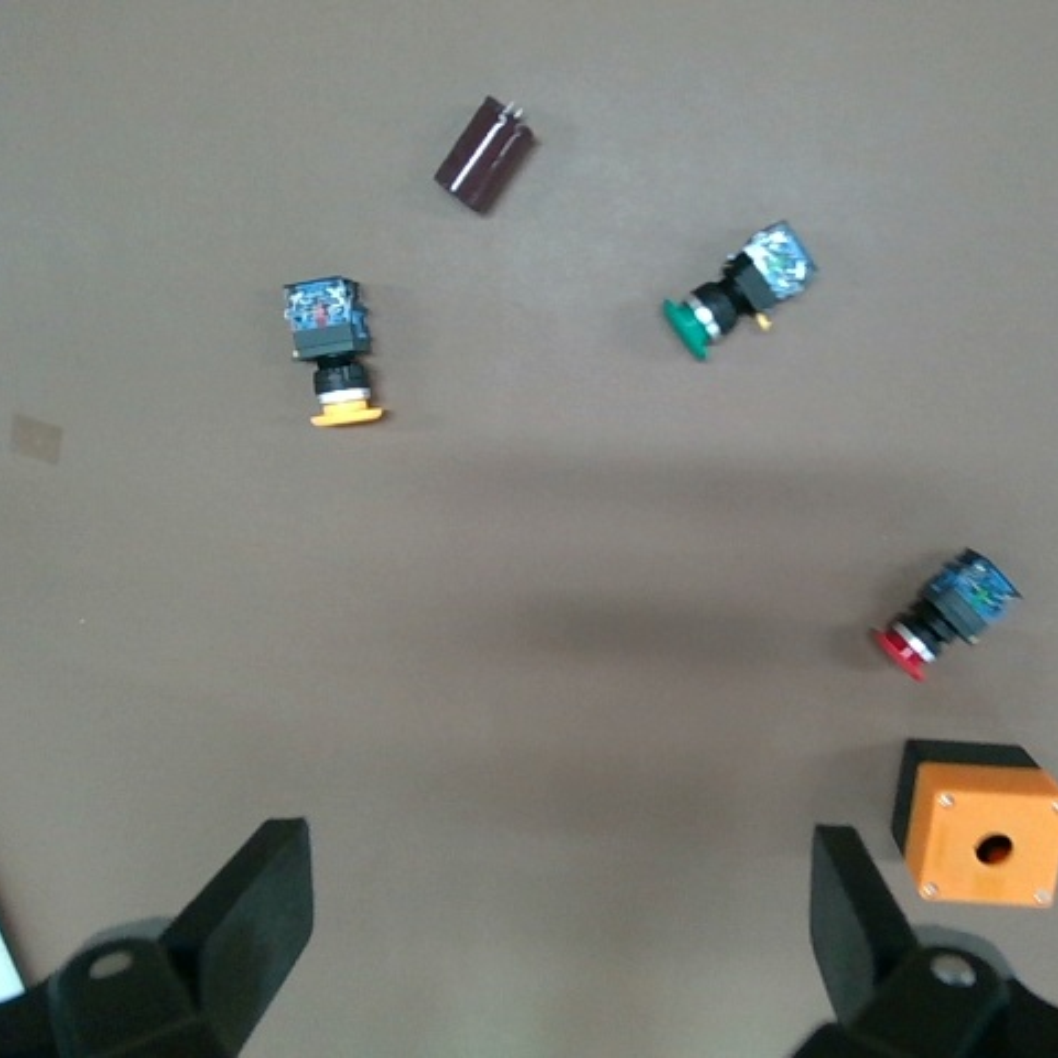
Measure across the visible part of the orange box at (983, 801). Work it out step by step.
Actual span ≈ 9.3 cm
Endpoints: (977, 903), (988, 744)
Span in the image = √((988 − 977)² + (903 − 744)²) = 159 px
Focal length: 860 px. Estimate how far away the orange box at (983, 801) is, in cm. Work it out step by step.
Distance = focal length × actual span / span in the image = 860 × 9.3 / 159 = 50.3 cm
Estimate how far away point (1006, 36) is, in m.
0.44
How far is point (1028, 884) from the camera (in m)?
0.49
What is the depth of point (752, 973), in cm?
58.2
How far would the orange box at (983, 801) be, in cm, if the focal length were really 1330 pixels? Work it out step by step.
Distance = focal length × actual span / span in the image = 1330 × 9.3 / 159 = 77.8 cm
